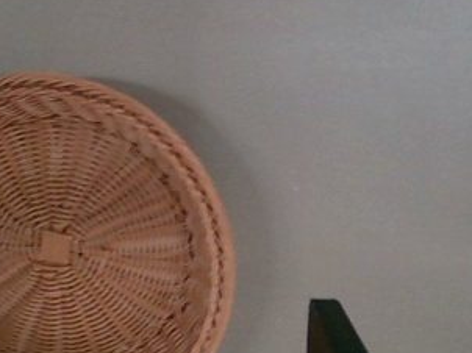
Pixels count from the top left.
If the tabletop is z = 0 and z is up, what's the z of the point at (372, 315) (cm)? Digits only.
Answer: 0.0
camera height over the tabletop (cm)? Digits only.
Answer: 48.6
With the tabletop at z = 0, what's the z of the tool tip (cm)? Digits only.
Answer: 33.3
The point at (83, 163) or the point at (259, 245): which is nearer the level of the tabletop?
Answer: point at (259, 245)
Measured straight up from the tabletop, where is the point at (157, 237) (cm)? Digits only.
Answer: 1.7
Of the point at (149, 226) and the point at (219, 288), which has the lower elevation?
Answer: point at (149, 226)
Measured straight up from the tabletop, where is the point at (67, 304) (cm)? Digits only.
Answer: 1.7
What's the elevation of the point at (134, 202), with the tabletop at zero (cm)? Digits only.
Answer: 1.9
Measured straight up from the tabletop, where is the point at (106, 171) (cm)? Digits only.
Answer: 1.9
